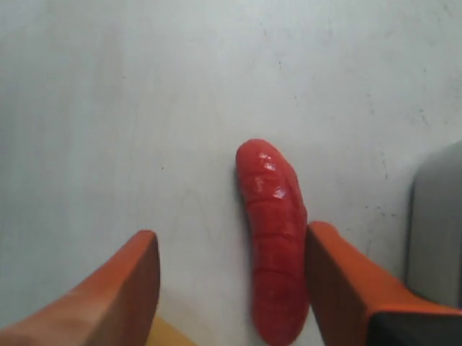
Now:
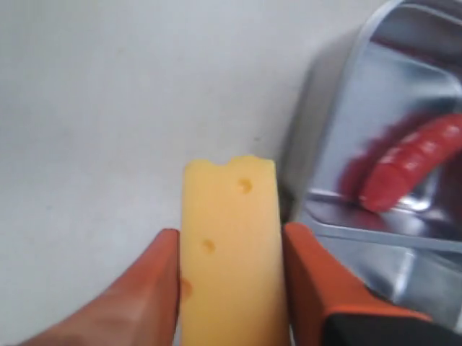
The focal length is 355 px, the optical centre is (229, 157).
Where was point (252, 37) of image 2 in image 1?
[348, 160]
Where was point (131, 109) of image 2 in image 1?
[214, 254]
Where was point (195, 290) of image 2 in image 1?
moved
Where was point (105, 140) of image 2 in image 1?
[185, 292]
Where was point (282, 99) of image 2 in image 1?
[398, 229]
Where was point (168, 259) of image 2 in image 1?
on the gripper
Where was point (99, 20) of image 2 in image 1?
[180, 162]
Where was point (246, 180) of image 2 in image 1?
out of view
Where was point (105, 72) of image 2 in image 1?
[186, 215]
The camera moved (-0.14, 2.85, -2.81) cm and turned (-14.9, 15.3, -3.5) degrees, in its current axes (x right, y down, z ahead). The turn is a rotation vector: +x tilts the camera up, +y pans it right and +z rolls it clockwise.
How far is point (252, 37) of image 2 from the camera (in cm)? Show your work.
In image 1: (348, 160)
Lens distortion: small
Without the rotation = (348, 160) rotated by (14.9, -15.3, 3.5) degrees = (253, 72)
Shift in y = 72 − 37 = 35 px
Pixels from centre = 72 − 157 = -85 px
Depth = (focal length × move down − pixels from centre × move ahead) ÷ shift = (355 × 2.85 − (-85) × (-2.81)) ÷ 35 = (1011.75 − 238.85) ÷ 35 = 772.9 ÷ 35 = 22.1 cm
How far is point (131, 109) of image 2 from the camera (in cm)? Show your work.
In image 1: (214, 254)
Lens distortion: small
Without the rotation = (214, 254) rotated by (14.9, -15.3, 3.5) degrees = (114, 157)
Shift in y = 157 − 109 = 48 px
Pixels from centre = 157 − 157 = 0 px
Depth = (focal length × move down − pixels from centre × move ahead) ÷ shift = (355 × 2.85 − 0 × (-2.81)) ÷ 48 = (1011.75 − 0) ÷ 48 = 1011.75 ÷ 48 = 21.1 cm
